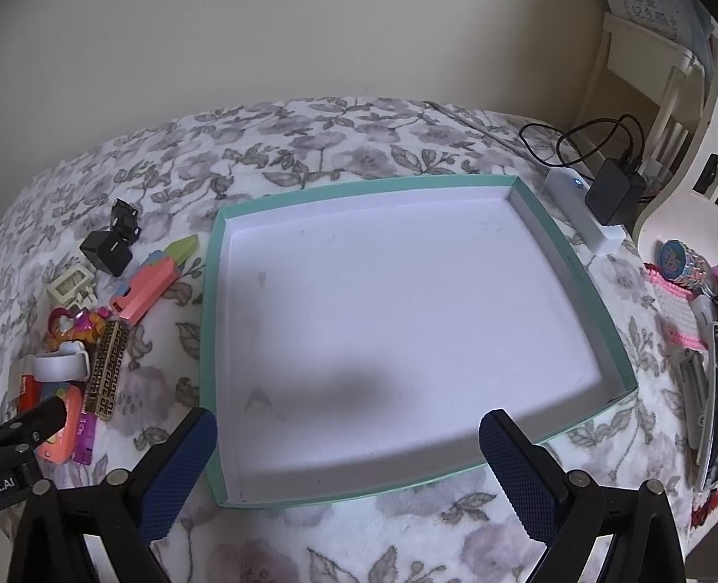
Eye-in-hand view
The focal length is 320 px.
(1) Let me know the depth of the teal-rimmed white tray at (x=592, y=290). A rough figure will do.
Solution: approximately 206 millimeters
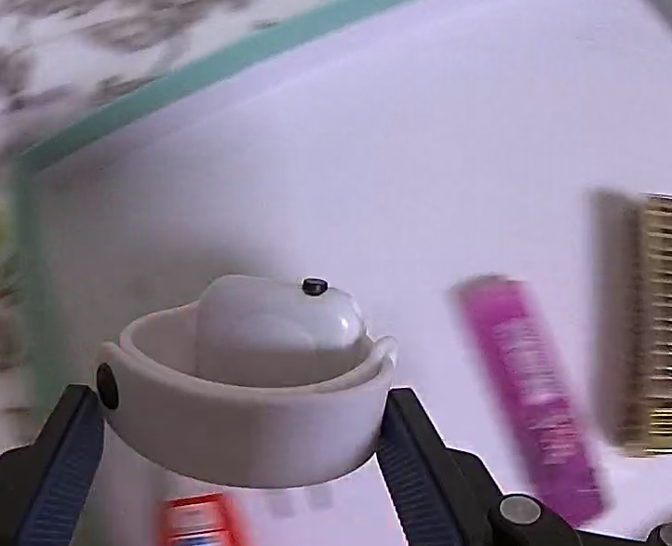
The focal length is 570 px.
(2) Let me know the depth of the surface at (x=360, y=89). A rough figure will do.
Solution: approximately 213 millimeters
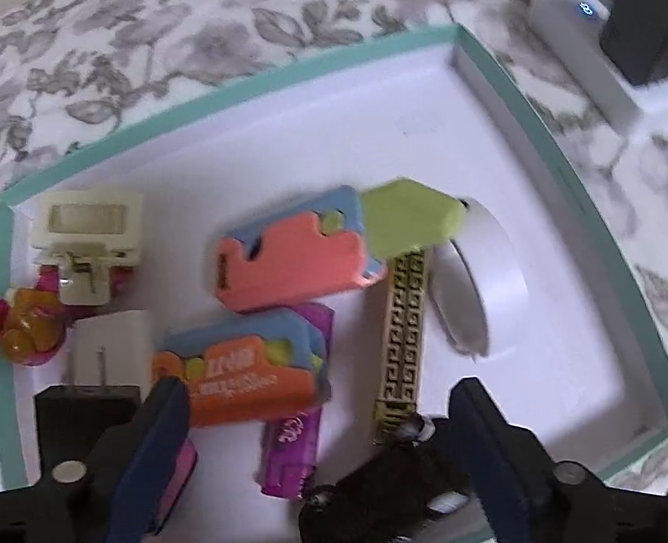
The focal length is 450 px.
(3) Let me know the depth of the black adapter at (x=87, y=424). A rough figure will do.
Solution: approximately 124 millimeters
